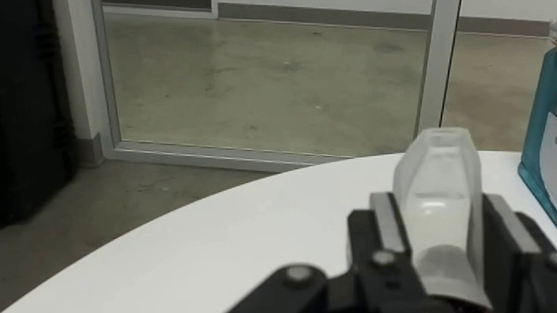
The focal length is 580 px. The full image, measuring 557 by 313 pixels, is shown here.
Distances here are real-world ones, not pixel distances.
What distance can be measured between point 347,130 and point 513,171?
1.495 metres

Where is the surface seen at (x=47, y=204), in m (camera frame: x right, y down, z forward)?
(-0.678, 0.142, 1.777)

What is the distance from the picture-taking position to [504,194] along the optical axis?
54.0cm

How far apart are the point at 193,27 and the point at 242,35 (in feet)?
0.818

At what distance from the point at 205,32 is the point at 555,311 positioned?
2.723 meters

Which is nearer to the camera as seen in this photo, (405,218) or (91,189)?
(405,218)

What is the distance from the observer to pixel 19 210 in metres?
1.644

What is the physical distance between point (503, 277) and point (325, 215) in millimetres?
361

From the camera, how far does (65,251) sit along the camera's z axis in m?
1.598

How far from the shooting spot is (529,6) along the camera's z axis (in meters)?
2.757

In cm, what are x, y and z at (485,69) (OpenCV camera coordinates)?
(96.5, -40.4, 263.9)

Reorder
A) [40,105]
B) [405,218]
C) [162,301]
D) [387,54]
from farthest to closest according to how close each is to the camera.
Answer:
[387,54], [40,105], [162,301], [405,218]

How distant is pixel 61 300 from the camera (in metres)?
0.430

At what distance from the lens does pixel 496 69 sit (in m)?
2.641

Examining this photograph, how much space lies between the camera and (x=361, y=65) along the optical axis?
7.244ft

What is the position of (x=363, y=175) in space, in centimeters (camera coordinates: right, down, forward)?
(8.2, 1.9, 55.2)

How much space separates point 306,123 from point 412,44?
0.473 meters

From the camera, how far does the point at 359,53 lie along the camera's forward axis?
2.207 meters

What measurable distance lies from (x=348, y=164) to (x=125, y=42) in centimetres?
200.2

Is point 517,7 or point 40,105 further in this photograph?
point 517,7

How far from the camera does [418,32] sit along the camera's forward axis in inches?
78.44

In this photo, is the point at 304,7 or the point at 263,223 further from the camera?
the point at 304,7

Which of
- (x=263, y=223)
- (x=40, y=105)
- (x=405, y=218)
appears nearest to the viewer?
(x=405, y=218)
